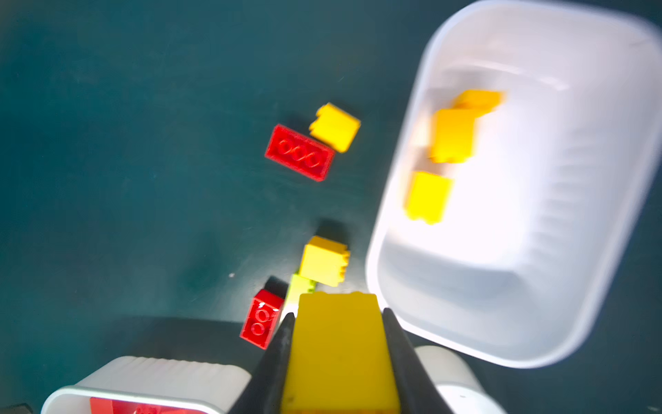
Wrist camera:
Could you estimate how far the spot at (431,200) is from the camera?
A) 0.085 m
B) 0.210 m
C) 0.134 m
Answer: B
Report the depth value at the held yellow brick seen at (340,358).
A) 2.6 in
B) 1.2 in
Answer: A
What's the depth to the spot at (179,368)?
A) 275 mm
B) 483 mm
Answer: A
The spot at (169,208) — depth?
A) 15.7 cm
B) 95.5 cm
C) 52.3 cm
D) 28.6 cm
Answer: D
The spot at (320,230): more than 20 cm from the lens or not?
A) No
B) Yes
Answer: B
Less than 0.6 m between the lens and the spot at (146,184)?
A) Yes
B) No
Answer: A
